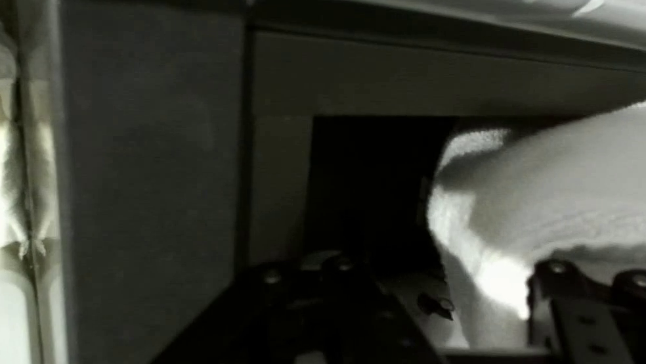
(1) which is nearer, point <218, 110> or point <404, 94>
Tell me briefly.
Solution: Closer: point <218, 110>
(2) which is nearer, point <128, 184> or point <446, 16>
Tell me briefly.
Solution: Closer: point <128, 184>
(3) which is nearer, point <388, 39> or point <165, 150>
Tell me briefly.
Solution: Closer: point <165, 150>
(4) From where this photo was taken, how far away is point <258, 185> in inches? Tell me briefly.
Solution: Depth: 4.7 in.
